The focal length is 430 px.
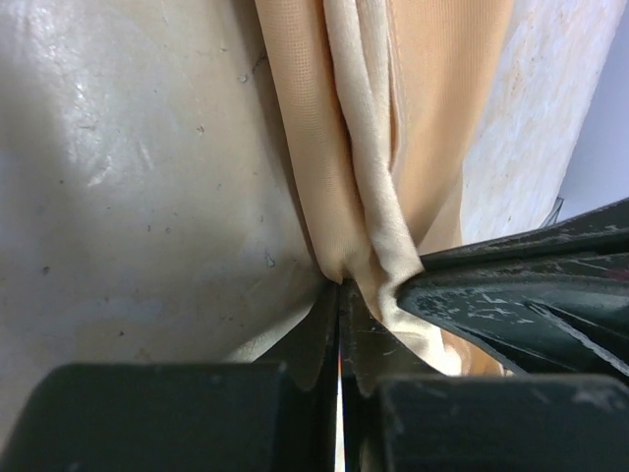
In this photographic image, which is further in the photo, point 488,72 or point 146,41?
point 488,72

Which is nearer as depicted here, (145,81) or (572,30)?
(145,81)

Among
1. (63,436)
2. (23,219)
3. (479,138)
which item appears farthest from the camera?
(479,138)

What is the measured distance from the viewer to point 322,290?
13.3cm

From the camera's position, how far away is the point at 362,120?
0.11 meters

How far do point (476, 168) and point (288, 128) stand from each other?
0.560 feet

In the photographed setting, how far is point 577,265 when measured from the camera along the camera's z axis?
0.335ft

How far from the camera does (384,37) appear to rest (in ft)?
0.36

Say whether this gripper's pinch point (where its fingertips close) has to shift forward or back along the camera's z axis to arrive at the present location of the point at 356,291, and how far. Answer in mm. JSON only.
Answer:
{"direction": "back", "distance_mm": 21}

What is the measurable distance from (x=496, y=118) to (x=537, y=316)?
0.514ft

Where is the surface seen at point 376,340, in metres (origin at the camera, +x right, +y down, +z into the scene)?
(0.013, 0.022, 0.090)

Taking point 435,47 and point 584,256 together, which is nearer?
point 584,256

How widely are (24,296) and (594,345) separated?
13.2 cm

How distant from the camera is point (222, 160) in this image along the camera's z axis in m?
0.09

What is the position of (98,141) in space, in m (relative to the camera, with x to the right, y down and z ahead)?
(-0.035, -0.016, 0.072)

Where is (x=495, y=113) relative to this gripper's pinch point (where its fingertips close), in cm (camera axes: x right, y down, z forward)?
(9.3, -8.8, 8.3)

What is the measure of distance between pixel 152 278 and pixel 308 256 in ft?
0.18

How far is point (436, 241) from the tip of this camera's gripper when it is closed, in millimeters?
58

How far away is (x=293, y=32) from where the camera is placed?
0.09 metres

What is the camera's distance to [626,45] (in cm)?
53.0

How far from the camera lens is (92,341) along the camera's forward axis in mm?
84

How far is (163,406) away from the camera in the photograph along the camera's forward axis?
0.03 m

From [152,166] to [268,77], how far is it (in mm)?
33

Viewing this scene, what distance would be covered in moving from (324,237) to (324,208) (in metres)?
0.01

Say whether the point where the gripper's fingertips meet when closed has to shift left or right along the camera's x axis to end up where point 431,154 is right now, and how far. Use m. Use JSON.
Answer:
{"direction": "right", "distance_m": 0.036}

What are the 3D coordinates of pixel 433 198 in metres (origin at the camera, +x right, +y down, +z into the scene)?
(0.048, -0.015, 0.169)

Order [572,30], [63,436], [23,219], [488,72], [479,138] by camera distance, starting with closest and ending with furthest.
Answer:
1. [63,436]
2. [23,219]
3. [488,72]
4. [479,138]
5. [572,30]
